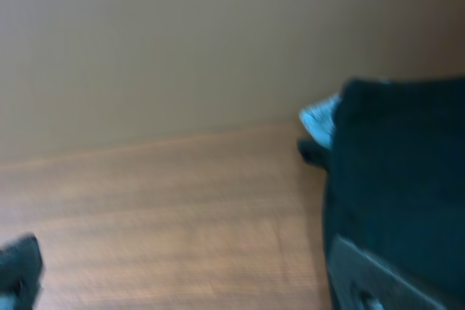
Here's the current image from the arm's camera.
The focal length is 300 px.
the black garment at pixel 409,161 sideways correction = Right by 25.8 centimetres
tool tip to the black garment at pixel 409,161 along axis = 24.6 centimetres
